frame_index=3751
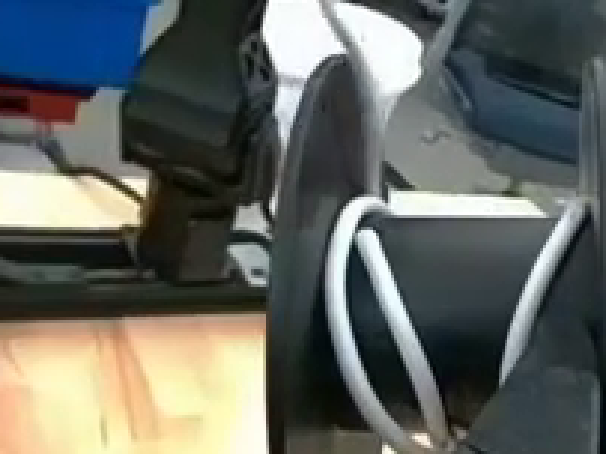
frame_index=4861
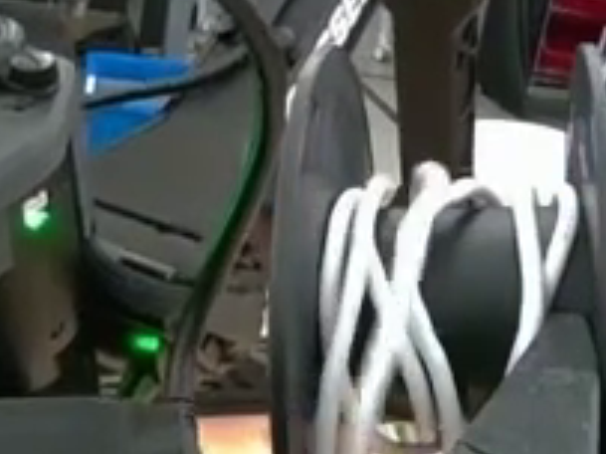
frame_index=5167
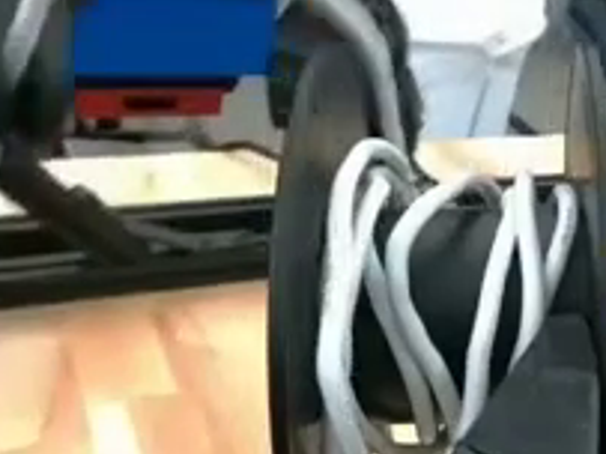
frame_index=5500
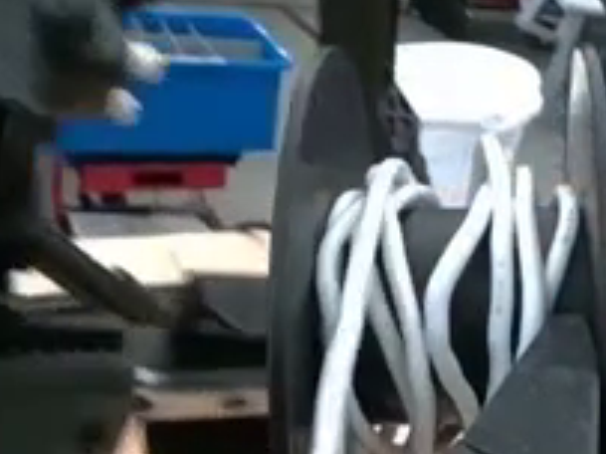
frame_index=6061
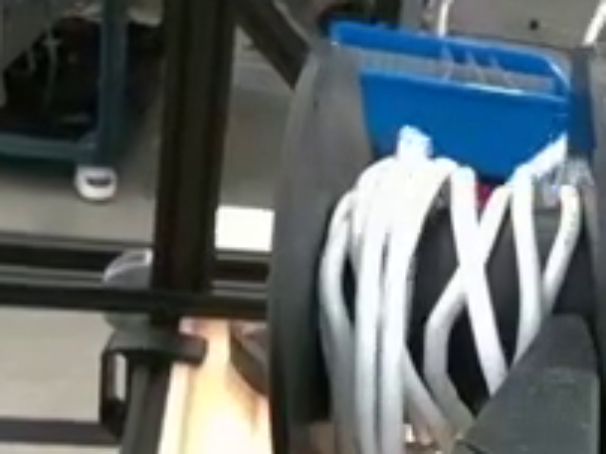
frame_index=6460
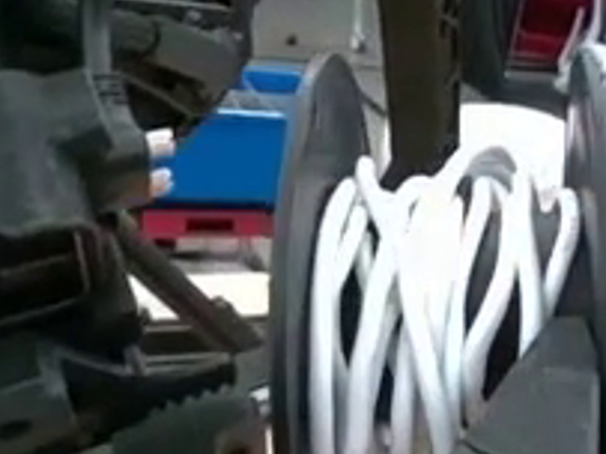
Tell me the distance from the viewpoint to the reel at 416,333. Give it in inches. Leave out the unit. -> 4.5
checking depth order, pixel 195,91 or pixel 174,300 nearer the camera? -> pixel 195,91
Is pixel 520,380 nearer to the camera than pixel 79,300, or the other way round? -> pixel 520,380
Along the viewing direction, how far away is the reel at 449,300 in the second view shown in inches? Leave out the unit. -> 4.8
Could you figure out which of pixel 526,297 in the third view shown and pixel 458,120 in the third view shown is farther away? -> pixel 458,120 in the third view shown
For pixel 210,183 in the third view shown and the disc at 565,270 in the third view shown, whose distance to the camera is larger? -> pixel 210,183 in the third view shown
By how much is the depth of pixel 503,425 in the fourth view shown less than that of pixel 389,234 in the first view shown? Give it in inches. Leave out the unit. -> 2.0
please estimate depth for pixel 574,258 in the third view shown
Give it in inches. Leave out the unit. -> 4.4
